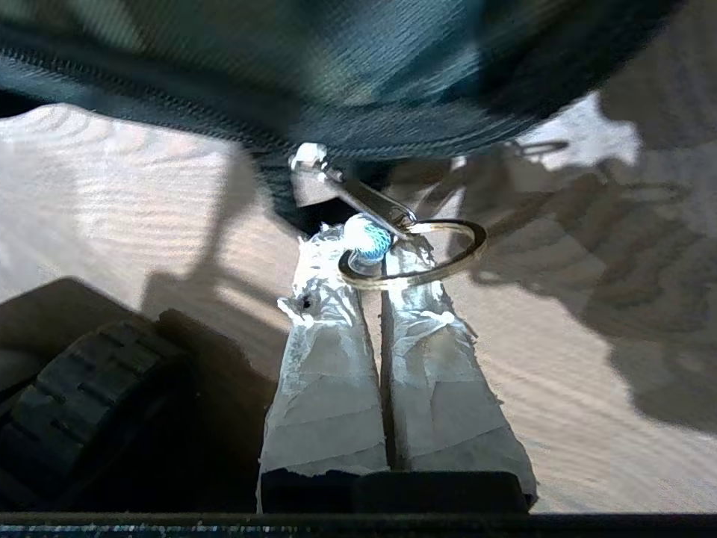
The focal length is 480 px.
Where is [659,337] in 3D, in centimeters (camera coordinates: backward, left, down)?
(-25.5, -15.2, 3.5)

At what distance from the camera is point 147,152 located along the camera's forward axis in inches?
12.32

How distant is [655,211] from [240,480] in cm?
36.7

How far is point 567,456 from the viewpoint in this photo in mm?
303

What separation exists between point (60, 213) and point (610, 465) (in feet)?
1.398

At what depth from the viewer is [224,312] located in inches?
13.84

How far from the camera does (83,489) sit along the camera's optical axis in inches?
10.33

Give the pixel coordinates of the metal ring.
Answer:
[435, 257]

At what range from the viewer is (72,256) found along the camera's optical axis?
0.386 m

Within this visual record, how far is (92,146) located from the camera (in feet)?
1.074

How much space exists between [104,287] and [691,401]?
0.409 m

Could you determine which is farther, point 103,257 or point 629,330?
point 103,257

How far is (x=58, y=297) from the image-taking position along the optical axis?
1.376ft

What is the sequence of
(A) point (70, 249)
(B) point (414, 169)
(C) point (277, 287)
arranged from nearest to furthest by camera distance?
(B) point (414, 169), (C) point (277, 287), (A) point (70, 249)

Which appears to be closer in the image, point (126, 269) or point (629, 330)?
point (629, 330)

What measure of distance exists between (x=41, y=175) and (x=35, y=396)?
17.6 centimetres

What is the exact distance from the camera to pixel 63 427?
0.273 m

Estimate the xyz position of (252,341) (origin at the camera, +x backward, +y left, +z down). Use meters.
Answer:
(-0.355, 0.079, 0.054)
